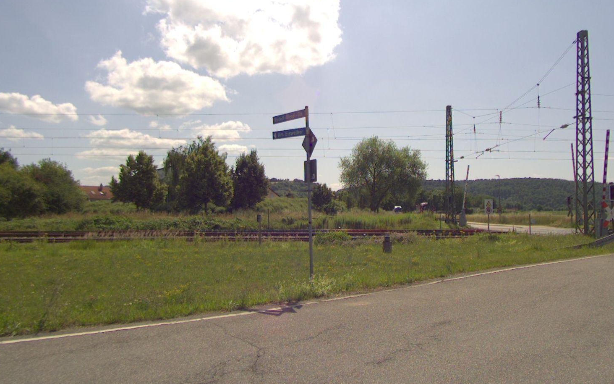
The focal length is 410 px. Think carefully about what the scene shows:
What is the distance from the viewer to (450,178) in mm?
40163

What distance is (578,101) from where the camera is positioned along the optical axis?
22.9 metres

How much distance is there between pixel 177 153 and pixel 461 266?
172 ft

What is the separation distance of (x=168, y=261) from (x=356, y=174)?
50.2 metres

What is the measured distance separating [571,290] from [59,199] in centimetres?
4933

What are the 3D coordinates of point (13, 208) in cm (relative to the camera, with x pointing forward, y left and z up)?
(4089, 2933, -153)

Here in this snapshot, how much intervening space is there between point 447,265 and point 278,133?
530cm

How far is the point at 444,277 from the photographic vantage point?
8894 millimetres

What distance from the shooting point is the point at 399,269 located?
30.6 feet

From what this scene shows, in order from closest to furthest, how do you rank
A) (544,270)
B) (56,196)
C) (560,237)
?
(544,270), (560,237), (56,196)

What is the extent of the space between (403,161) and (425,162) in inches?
163

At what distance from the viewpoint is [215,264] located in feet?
40.0

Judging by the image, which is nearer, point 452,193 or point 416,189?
point 452,193

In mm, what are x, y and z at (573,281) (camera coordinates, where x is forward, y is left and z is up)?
(8163, -5243, -1691)

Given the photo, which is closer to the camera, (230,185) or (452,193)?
(452,193)

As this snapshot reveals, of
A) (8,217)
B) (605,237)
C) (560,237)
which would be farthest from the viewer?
(8,217)

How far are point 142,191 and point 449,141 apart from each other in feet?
111

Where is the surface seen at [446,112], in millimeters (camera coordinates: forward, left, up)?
(40366, -13575, 7378)

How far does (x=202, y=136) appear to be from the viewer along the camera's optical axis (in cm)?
5890

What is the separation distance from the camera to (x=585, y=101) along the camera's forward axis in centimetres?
2287

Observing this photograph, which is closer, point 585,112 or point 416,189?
point 585,112

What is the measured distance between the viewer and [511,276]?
885 centimetres

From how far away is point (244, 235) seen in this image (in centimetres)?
2466
